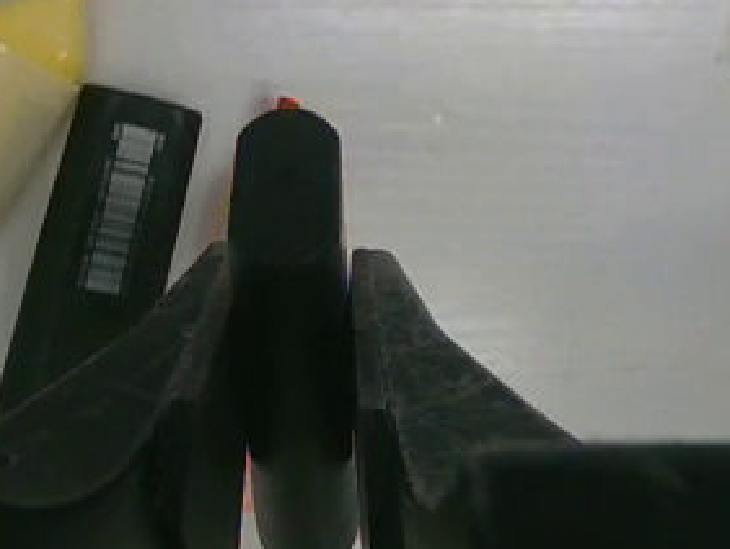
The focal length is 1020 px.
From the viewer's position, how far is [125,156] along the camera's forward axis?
189 mm

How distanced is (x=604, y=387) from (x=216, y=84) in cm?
12.0

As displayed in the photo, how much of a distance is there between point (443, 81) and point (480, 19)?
0.051ft

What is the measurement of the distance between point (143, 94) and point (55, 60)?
0.02 meters

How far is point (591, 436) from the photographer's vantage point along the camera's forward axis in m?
0.25

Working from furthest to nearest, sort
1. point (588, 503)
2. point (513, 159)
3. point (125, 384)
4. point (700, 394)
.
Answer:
point (700, 394) → point (513, 159) → point (125, 384) → point (588, 503)

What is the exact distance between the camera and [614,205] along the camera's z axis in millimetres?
238

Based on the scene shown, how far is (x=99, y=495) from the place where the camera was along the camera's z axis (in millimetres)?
60

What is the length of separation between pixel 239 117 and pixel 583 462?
17.8 cm

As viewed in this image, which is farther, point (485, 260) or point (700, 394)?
point (700, 394)

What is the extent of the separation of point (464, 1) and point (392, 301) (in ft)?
0.38

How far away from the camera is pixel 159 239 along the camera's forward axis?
7.73 inches

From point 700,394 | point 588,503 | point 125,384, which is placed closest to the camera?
point 588,503

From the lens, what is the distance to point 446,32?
21.4 cm

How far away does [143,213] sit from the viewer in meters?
0.19

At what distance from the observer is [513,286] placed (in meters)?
0.24

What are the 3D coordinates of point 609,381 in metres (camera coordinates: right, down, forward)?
(0.059, 0.025, 0.251)

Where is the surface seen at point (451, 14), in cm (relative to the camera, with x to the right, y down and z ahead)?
(1.9, -5.6, 21.3)

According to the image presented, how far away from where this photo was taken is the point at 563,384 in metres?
0.25

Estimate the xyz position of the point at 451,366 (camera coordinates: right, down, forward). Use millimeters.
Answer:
(8, 8, 98)

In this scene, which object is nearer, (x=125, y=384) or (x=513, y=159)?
(x=125, y=384)

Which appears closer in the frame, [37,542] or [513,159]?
[37,542]

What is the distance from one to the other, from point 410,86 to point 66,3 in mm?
74
